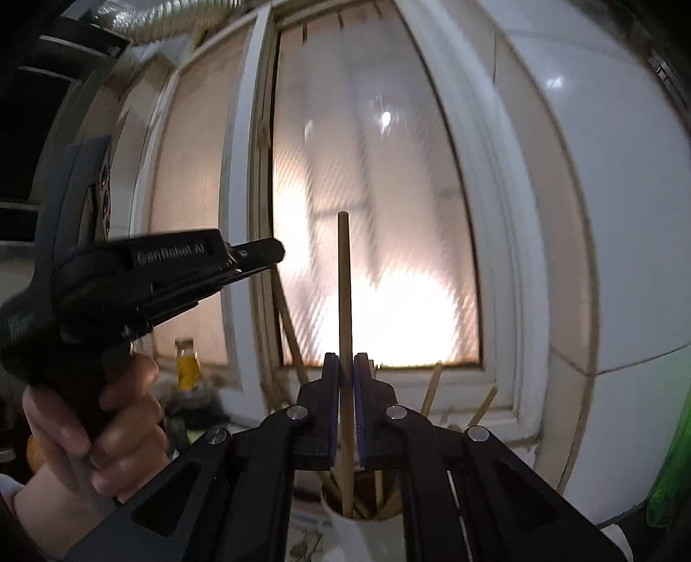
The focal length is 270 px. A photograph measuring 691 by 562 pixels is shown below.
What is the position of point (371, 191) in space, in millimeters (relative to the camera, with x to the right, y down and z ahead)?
(37, -151, 379)

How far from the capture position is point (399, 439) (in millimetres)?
71

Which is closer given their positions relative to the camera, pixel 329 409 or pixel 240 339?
pixel 329 409

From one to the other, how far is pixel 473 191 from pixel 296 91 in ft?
1.352

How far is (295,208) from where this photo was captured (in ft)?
1.400

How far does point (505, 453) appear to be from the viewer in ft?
0.181

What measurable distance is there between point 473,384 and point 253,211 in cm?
39.1

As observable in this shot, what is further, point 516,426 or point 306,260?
point 306,260

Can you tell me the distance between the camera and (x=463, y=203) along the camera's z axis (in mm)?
330

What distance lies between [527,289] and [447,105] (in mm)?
289

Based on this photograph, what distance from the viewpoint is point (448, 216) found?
0.339 metres

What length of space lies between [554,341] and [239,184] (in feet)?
1.503

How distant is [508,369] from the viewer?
0.285m

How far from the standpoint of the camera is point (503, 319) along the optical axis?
29.1 cm

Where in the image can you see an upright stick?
(344, 281)

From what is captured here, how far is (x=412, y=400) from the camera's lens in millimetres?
330

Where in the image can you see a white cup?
(358,531)

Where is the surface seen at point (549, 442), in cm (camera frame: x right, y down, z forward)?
(22.1, 16.4, 18.8)

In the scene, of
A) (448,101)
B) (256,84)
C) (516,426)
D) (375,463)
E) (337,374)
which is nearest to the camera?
(375,463)
